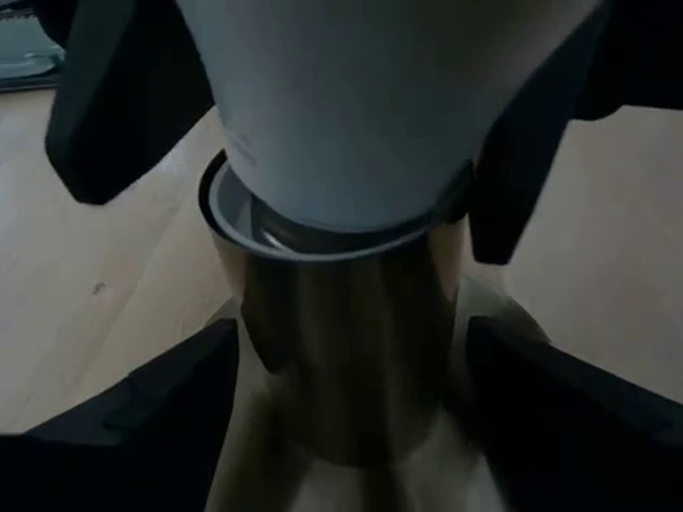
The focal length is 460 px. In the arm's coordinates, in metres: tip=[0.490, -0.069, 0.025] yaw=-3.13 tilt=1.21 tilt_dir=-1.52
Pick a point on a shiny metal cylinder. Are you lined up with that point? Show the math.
Shiny metal cylinder: at (337, 354)
Spot straight below the gripper: (358, 399)
Error right in the image ≈ -0.003 m
Error up in the image ≈ -0.017 m (measured parallel to the ground, though from here the point appears above the landing spot)
Image right, in the arm's axes = (cos(yaw), sin(yaw)) = (cos(-3.13), sin(-3.13)) = (-1.000, -0.012)
Image up, in the arm's axes = (-sin(yaw), cos(yaw)) = (0.012, -1.000)
Move = error right * image right + error up * image up = -0.003 * (-1.000, -0.012) + (-0.017) * (0.012, -1.000) = (0.003, 0.017) m
Goal = tip + move = (0.490, -0.069) + (0.003, 0.017) = (0.493, -0.052) m
Length of the move = sqrt(0.003^2 + 0.017^2) = 0.017 m
Lined up (within 0.02 m)? 0.017 < 0.02, so yes
